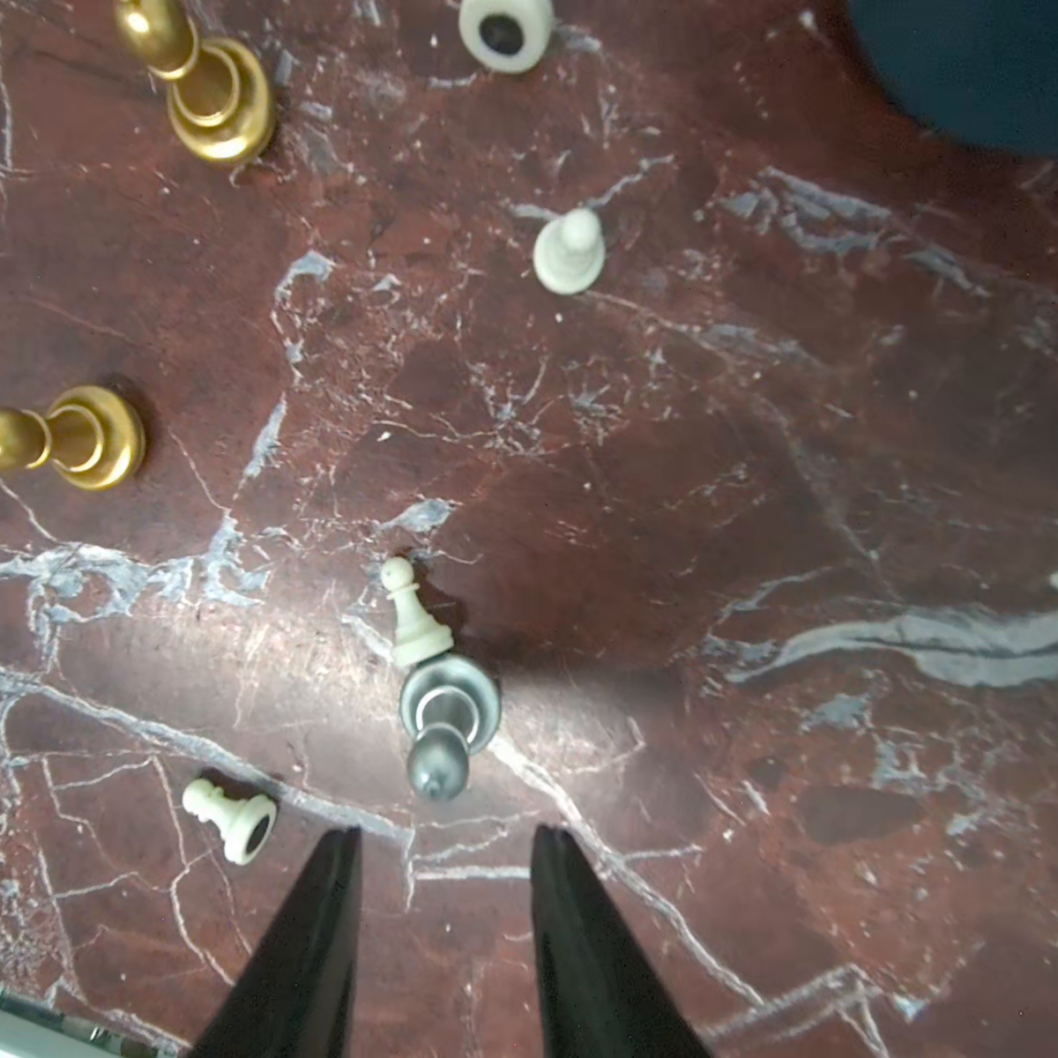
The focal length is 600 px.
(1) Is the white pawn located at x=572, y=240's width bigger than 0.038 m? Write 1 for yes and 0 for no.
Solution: 0
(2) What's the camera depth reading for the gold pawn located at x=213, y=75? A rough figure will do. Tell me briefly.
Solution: Depth: 0.13 m.
